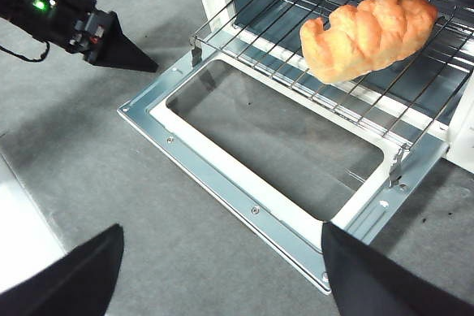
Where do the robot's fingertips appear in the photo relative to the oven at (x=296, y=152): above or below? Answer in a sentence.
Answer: In the photo, the robot's fingertips are below the oven at (x=296, y=152).
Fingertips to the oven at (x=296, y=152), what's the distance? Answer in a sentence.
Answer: The fingertips are 27.5 centimeters from the oven at (x=296, y=152).
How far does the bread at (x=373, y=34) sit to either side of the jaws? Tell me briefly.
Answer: 12.1 centimeters right, roughly.
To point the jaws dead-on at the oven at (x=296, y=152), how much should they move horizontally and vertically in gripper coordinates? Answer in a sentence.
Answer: To line the gripper up with the oven at (x=296, y=152) in its own frame, it should move 8.0 centimeters right and 7.3 centimeters down.
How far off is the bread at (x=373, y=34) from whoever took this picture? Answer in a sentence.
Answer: That's 29.2 centimeters.
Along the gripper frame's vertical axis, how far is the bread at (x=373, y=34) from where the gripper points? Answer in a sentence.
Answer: You need 5.0 centimeters up.
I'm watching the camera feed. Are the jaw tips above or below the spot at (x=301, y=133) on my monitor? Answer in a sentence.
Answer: The jaw tips appear below the spot at (x=301, y=133) in the picture.
